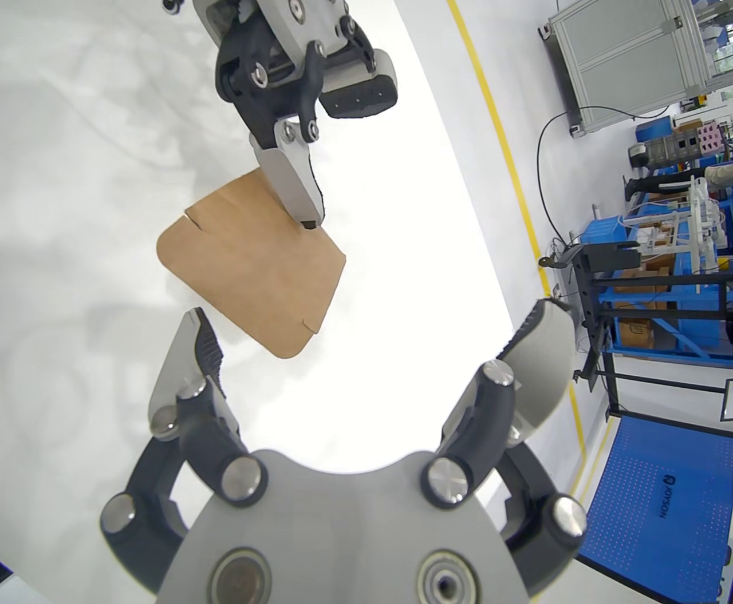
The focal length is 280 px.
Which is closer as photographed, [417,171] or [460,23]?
[417,171]

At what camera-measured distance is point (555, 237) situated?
2.04m

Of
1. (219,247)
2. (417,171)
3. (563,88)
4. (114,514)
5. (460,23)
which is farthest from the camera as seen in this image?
(563,88)

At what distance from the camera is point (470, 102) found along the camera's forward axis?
1.49 meters

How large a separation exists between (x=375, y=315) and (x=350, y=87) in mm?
215

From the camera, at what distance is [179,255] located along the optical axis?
0.444 feet

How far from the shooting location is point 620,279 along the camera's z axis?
186.9 centimetres

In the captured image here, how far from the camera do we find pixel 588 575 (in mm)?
1773

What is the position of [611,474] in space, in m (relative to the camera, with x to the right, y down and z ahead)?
(2.409, 1.676, 2.321)

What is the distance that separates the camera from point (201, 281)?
13.9 cm

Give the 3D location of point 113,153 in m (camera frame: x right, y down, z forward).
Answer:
(-0.174, -0.103, 0.194)

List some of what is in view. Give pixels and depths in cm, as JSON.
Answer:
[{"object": "carton", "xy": [251, 280], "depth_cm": 15.2}]

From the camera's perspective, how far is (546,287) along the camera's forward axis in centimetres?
193.1

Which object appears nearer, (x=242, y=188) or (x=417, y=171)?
(x=242, y=188)

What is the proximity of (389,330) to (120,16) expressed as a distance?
1.204 feet

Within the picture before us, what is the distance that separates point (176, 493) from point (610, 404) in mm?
4126

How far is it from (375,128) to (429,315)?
23.7 centimetres

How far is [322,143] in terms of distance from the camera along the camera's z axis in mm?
279
